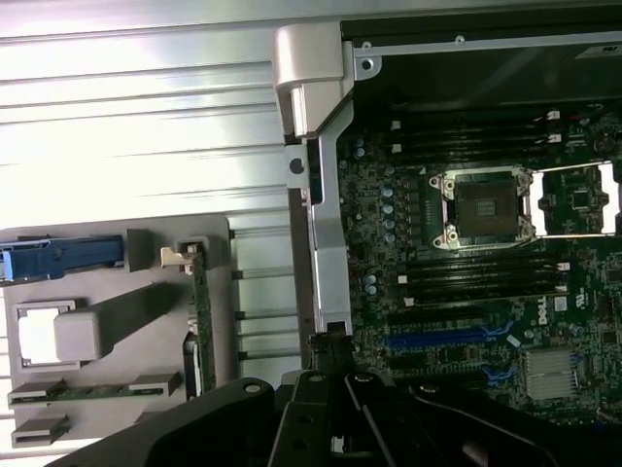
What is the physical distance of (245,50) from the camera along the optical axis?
0.36 meters

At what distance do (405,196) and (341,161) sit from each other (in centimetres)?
6.7

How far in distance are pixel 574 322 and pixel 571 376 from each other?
50 mm

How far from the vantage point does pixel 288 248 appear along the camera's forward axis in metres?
0.37

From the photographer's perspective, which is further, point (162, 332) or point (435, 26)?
point (162, 332)

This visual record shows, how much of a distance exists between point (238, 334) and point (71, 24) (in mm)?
336

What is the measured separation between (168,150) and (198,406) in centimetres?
31.8

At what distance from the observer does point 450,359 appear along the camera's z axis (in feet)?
1.17

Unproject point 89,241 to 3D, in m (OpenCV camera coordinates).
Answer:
(-0.163, 0.003, 0.280)

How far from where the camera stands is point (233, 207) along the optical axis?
0.37m

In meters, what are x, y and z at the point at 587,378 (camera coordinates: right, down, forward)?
(0.264, 0.134, 0.359)

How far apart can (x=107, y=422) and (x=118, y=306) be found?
18.0 cm

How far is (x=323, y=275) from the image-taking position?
0.20 metres

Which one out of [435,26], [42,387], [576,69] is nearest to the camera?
[435,26]

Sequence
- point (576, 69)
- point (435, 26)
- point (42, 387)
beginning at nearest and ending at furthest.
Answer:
point (435, 26), point (576, 69), point (42, 387)

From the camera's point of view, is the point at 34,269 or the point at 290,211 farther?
the point at 290,211

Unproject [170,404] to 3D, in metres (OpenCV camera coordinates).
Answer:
(-0.134, 0.159, 0.365)

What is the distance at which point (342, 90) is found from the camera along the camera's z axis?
0.20 metres

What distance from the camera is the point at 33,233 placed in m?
0.36

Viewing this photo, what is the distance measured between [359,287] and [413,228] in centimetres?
7.3

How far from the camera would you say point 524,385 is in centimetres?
35.8

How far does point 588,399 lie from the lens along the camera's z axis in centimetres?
36.0

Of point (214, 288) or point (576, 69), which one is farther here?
point (214, 288)
